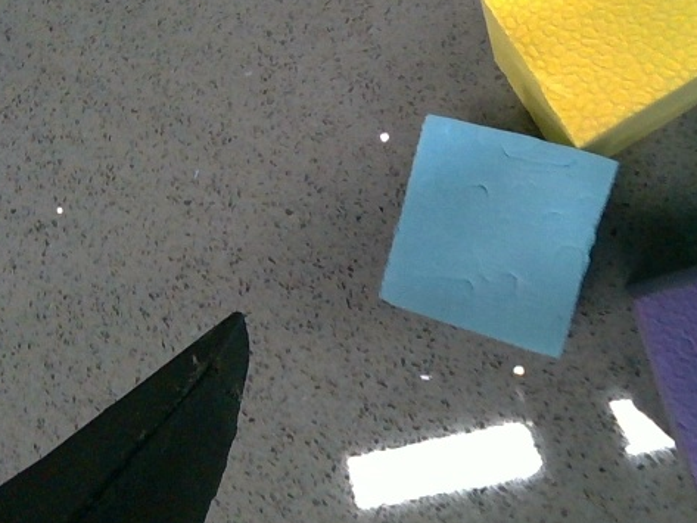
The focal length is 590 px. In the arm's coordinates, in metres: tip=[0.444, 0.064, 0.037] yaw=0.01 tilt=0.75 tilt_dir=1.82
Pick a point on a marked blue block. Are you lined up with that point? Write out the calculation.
Marked blue block: at (503, 209)
Spot straight below the gripper: (509, 323)
Error right in the picture ≈ -0.001 m
Error up in the picture ≈ 0.033 m
Picture right, in the arm's axes = (cos(yaw), sin(yaw)) = (cos(0.01), sin(0.01)) = (1.000, 0.010)
Picture up, in the arm's axes = (-sin(yaw), cos(yaw)) = (-0.010, 1.000)
Move = error right × picture right + error up × picture up = -0.001 × (1.000, 0.010) + 0.033 × (-0.010, 1.000) = (-0.001, 0.033) m
New position = tip + move = (0.444, 0.064) + (-0.001, 0.033) = (0.443, 0.097) m
Distance to move = √((-0.001)² + 0.033²) = 0.033 m
Lined up (within 0.02 m)? 0.033 ≥ 0.02, so no
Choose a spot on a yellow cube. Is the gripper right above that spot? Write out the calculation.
Yellow cube: at (613, 30)
Spot straight below the gripper: (509, 323)
Error right in the picture ≈ 0.032 m
Error up in the picture ≈ 0.082 m
Picture right, in the arm's axes = (cos(yaw), sin(yaw)) = (cos(0.01), sin(0.01)) = (1.000, 0.010)
Picture up, in the arm's axes = (-sin(yaw), cos(yaw)) = (-0.010, 1.000)
Move = error right × picture right + error up × picture up = 0.032 × (1.000, 0.010) + 0.082 × (-0.010, 1.000) = (0.031, 0.082) m
New position = tip + move = (0.444, 0.064) + (0.031, 0.082) = (0.475, 0.146) m
Distance to move = √(0.031² + 0.082²) = 0.088 m
Lined up (within 0.02 m)? 0.088 ≥ 0.02, so no
